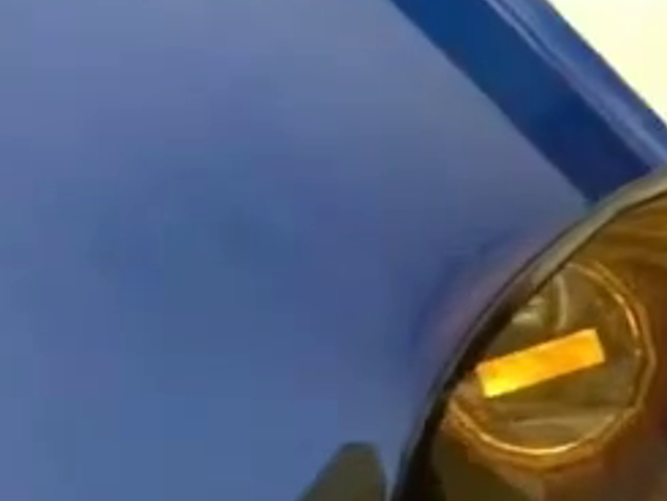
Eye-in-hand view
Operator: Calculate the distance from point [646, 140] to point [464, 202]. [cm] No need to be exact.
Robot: 4 cm.
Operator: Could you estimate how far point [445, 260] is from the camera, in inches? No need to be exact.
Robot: 8 in.
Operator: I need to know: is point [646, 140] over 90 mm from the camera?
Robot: Yes.
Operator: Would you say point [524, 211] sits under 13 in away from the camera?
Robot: Yes.
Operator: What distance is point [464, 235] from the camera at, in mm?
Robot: 212 mm.
